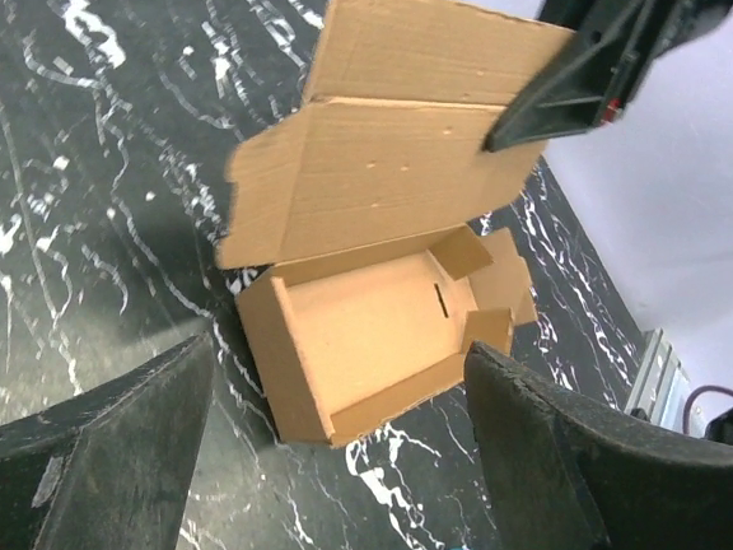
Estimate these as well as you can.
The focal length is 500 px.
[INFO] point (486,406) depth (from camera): 127mm
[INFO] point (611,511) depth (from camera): 69mm
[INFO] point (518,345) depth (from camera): 498mm
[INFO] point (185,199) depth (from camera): 306mm
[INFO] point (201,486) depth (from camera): 253mm
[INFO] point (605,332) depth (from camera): 645mm
